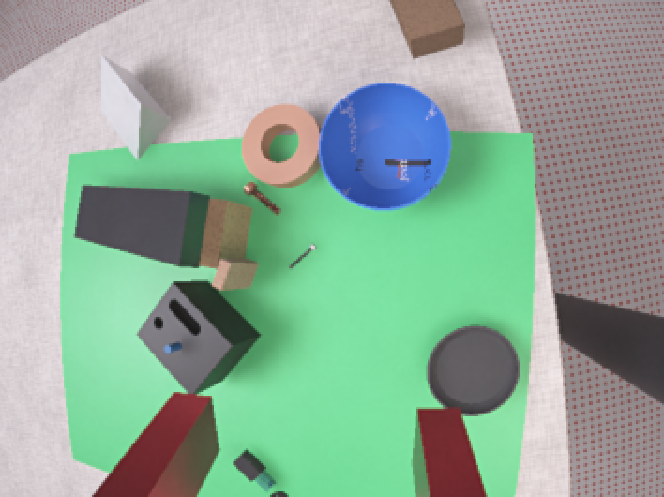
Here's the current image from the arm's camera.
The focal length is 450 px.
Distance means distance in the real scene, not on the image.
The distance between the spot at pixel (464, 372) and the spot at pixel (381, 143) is 186 millimeters.
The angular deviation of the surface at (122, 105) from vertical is 46 deg.
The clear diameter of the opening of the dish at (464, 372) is 65 millimeters.
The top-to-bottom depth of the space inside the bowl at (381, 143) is 38 millimeters.
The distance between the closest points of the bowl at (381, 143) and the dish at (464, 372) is 95 millimeters.
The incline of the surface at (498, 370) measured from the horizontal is 1 deg.
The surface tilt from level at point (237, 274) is 89 deg.
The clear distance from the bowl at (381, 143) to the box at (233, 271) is 88 millimeters.
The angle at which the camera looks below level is 76 deg.
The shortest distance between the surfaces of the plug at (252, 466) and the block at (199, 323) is 63 millimeters.
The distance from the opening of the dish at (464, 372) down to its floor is 9 millimeters.
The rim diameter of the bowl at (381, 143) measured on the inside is 90 millimeters.
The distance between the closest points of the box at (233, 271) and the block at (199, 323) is 20 millimeters.
